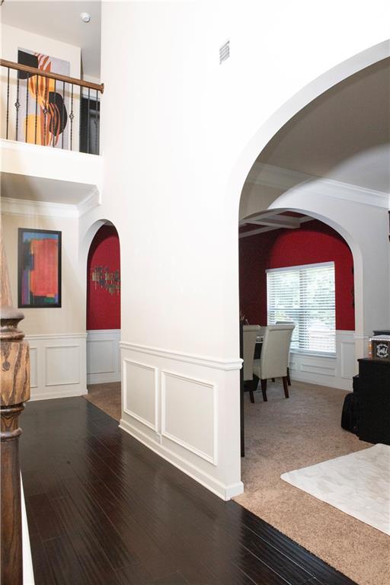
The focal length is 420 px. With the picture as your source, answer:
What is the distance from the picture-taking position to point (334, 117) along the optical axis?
362 cm

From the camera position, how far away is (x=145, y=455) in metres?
3.57

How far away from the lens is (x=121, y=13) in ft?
15.1

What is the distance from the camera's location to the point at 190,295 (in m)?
3.21

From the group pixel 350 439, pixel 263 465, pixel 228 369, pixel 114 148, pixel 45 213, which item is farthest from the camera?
pixel 45 213

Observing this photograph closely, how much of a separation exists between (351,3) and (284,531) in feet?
8.85

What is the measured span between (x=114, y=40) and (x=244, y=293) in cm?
510

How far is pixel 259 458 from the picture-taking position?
3430 mm

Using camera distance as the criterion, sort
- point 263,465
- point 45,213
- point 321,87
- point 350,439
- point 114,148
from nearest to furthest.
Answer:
point 321,87
point 263,465
point 350,439
point 114,148
point 45,213

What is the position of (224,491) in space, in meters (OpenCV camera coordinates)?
(0.19, 1.31, 2.73)

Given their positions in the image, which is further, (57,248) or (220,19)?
(57,248)

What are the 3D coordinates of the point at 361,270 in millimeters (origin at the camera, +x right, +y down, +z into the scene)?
(2207, -298, 5523)

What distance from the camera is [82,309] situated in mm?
6242

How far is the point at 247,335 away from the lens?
17.0ft

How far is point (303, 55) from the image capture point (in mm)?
2195

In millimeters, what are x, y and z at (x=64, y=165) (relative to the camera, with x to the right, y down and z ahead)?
(-1556, -1511, 4961)

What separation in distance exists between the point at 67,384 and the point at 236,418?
12.7 ft

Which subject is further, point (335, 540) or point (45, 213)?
point (45, 213)

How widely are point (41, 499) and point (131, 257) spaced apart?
233 cm

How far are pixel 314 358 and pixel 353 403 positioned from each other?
9.90ft

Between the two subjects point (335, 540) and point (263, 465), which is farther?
point (263, 465)

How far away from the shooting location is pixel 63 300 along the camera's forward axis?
6.11m

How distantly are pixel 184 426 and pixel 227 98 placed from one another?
2407 mm
